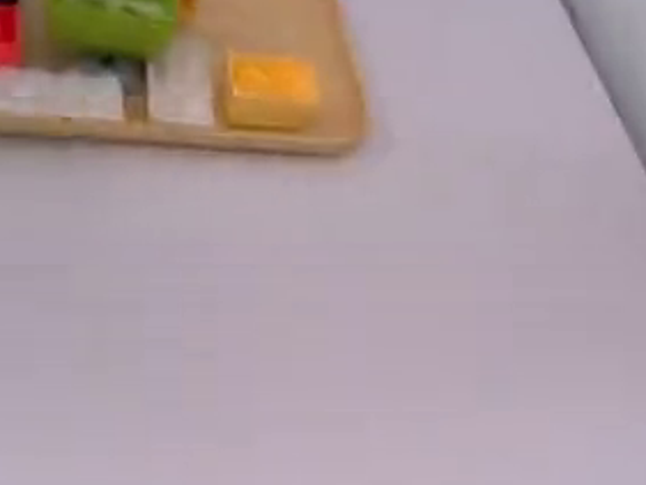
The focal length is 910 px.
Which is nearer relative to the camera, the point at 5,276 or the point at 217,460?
the point at 217,460

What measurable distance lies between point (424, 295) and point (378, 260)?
0.029 m

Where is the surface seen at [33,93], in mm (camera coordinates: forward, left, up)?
(444, 141, 72)

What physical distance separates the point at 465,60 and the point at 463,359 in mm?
236

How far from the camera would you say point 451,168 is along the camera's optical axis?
1.677ft

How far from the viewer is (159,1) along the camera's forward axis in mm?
489

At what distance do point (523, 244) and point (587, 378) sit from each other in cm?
8.4

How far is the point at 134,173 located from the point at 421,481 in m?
0.202

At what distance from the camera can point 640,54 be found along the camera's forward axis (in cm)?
61.4

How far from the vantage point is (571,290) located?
472 mm

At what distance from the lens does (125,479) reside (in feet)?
1.104

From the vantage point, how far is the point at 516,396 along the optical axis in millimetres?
414

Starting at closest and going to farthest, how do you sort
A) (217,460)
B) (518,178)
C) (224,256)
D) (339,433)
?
1. (217,460)
2. (339,433)
3. (224,256)
4. (518,178)

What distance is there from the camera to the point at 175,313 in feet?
1.298

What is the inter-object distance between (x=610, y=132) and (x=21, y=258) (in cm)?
36.8

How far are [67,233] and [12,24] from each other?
12.1 cm

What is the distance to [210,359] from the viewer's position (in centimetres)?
38.4

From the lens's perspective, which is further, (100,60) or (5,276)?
(100,60)

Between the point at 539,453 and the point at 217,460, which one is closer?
the point at 217,460

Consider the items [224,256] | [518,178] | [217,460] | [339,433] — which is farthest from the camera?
[518,178]

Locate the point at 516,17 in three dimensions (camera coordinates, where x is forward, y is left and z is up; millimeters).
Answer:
(636, -130, 151)

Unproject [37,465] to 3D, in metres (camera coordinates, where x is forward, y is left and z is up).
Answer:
(0.331, 0.108, -0.084)

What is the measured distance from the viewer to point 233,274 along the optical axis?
41.8 cm
